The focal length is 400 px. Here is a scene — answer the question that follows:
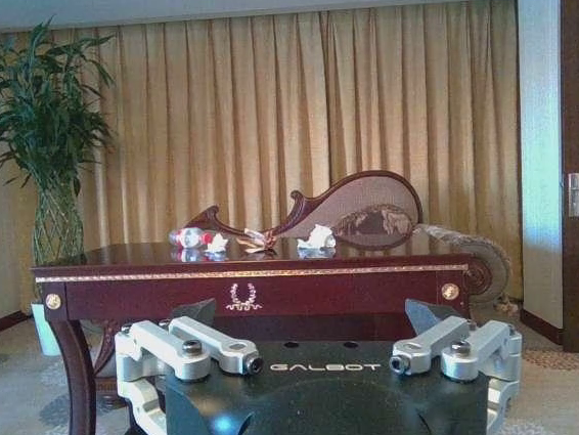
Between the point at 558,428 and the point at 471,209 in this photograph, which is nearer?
the point at 558,428

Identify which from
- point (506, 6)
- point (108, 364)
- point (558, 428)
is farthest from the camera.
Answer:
point (506, 6)

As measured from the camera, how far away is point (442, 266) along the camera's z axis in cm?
102.0

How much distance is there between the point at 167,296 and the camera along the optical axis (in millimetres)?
1086

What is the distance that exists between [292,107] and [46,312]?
241.0 centimetres

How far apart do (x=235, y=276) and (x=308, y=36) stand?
2570mm

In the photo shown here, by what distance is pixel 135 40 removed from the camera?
3.171 metres

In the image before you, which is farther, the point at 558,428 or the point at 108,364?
the point at 108,364

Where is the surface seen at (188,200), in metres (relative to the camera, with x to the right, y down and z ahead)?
(-0.811, -0.141, 3.234)

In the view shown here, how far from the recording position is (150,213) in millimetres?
3262

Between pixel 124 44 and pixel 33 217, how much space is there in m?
1.594

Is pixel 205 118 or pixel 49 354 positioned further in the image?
pixel 205 118

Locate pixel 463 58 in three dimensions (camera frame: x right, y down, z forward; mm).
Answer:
(1353, -1231, 3061)

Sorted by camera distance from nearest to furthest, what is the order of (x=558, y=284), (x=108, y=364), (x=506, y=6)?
(x=108, y=364)
(x=558, y=284)
(x=506, y=6)

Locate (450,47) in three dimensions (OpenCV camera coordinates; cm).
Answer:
(125.2, -132.0, 306.5)

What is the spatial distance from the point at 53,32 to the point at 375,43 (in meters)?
2.574

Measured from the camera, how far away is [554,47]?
223.8cm

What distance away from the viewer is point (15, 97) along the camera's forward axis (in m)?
2.430

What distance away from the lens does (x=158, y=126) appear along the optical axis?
3.206m

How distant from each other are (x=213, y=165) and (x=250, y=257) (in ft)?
7.252

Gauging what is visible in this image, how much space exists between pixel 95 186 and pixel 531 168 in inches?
127.05

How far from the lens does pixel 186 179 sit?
3223mm

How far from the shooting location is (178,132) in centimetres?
320.1
